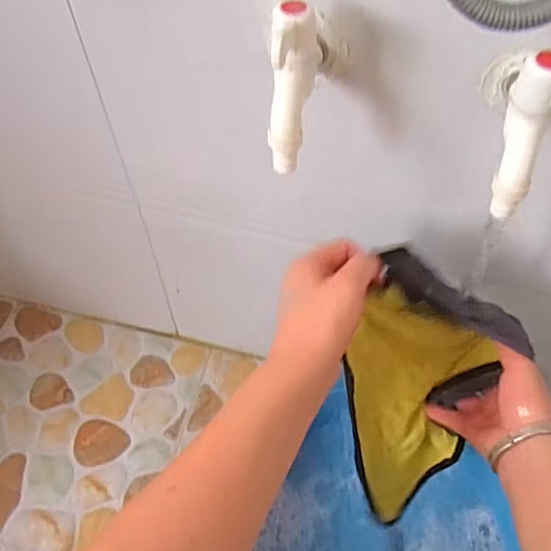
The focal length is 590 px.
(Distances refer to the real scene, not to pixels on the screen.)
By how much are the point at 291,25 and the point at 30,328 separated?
2.308 feet

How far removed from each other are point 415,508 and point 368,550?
75mm

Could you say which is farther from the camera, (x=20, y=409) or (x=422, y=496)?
(x=20, y=409)

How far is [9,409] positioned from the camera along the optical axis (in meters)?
0.822

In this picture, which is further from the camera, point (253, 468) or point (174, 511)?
point (253, 468)

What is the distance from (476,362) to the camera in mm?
522

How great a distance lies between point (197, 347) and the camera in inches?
33.95

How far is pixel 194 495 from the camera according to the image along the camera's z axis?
31.0 cm

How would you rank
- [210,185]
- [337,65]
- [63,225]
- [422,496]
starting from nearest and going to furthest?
[337,65] < [210,185] < [422,496] < [63,225]

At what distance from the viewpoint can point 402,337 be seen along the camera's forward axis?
49.1 cm

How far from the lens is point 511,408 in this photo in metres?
0.446

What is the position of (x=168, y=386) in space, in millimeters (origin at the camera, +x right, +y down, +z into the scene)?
(-147, 153, 831)

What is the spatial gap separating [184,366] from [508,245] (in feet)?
1.650

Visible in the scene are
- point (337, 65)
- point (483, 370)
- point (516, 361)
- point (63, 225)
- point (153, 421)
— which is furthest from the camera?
point (63, 225)

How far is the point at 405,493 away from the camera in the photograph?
65.3 cm

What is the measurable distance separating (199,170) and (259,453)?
329mm

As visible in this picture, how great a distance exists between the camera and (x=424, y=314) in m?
0.469

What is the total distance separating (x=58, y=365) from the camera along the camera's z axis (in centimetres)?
85.6

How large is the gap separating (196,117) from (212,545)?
0.369 meters

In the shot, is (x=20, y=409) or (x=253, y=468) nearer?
(x=253, y=468)

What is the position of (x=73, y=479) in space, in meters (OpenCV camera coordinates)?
(-0.257, 0.260, 0.780)

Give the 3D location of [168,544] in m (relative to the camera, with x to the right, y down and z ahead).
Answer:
(-0.052, 0.132, 0.298)

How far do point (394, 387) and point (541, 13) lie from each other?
1.106 ft
